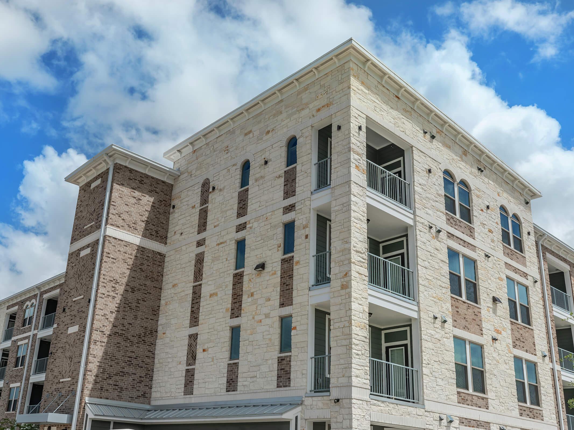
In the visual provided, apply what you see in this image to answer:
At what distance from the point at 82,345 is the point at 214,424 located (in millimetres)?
5833

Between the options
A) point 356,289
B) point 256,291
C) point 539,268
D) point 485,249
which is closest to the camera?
point 356,289

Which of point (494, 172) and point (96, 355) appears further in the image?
point (494, 172)

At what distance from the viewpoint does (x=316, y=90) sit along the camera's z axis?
19114 mm

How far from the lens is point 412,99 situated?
2024cm

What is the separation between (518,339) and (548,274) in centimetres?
684

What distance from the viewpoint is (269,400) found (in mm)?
16389

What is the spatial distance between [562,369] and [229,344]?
1571cm

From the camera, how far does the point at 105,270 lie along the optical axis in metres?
20.9

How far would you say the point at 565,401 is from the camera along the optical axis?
26.7 m

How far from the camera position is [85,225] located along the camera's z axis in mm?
22959

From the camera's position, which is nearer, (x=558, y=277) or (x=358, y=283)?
(x=358, y=283)

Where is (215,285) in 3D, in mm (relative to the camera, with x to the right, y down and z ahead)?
(-2542, 2526, 20159)

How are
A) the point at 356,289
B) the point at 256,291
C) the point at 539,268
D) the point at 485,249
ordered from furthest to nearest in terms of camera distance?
1. the point at 539,268
2. the point at 485,249
3. the point at 256,291
4. the point at 356,289

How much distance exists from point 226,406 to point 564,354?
18.1 meters

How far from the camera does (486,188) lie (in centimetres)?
2329

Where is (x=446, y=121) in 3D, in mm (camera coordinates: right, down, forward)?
(6024, -3527, 21437)

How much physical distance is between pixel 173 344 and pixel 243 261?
4310 millimetres

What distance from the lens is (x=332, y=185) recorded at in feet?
56.2

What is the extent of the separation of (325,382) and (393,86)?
10238mm

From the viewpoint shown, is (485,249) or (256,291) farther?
(485,249)

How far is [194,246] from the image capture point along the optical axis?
2181 cm

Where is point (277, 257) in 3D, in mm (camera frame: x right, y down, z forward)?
(-320, 1377, 18171)
